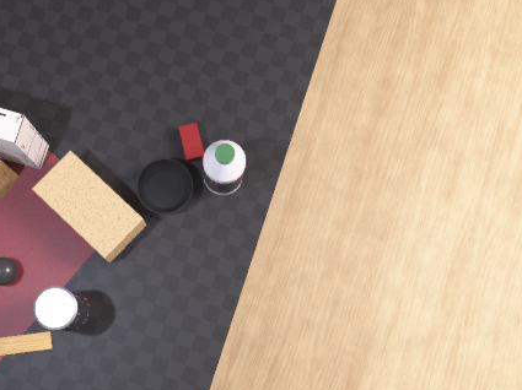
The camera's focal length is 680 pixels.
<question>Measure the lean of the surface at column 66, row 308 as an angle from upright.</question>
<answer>around 89°</answer>
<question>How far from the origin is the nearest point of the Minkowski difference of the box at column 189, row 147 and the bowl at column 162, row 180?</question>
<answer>around 1.2cm</answer>
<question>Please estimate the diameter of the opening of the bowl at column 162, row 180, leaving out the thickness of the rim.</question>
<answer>around 9.1cm</answer>
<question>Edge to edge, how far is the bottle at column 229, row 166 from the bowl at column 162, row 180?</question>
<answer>around 2.0cm</answer>
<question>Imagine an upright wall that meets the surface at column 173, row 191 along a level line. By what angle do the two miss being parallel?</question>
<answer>around 90°</answer>
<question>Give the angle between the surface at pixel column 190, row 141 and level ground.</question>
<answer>around 0°</answer>
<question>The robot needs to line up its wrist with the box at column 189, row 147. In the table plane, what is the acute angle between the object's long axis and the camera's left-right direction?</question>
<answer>around 76°</answer>
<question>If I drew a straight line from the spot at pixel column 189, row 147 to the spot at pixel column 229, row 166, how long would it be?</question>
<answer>around 13.4cm</answer>
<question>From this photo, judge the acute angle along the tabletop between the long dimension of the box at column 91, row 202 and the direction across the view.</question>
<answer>around 43°</answer>
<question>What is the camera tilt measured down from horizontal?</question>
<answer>around 77°</answer>
